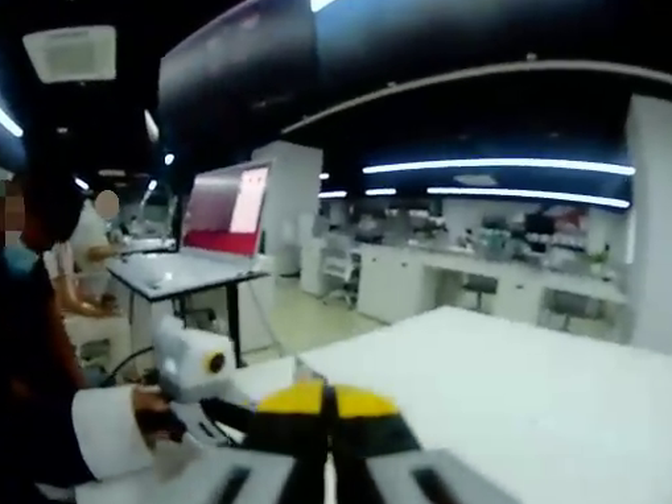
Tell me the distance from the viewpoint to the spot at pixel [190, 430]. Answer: 7.0 in.
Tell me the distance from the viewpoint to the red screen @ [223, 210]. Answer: 25.7 in.
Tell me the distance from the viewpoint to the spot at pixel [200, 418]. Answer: 7.6 in.
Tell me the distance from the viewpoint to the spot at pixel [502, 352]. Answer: 23.1 in.
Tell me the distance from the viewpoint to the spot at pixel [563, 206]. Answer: 139.5 in.
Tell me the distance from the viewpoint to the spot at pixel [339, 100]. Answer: 132.4 in.
